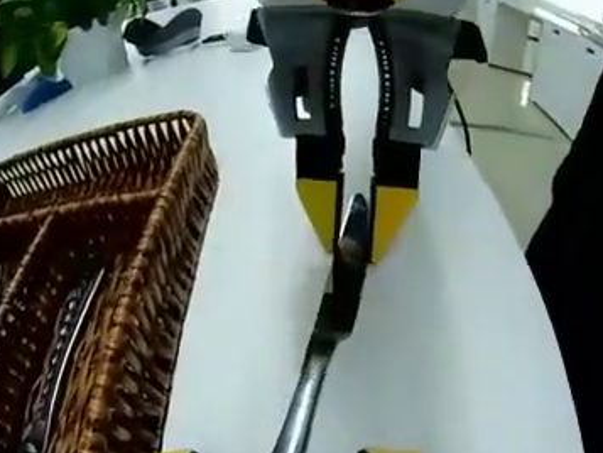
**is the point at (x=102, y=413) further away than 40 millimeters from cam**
yes

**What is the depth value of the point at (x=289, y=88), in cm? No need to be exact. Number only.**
16

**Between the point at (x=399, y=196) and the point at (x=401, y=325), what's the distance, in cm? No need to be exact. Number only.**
6

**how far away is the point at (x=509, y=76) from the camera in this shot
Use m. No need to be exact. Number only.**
2.52

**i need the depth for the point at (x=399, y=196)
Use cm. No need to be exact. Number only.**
17

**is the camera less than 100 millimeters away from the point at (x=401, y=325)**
no

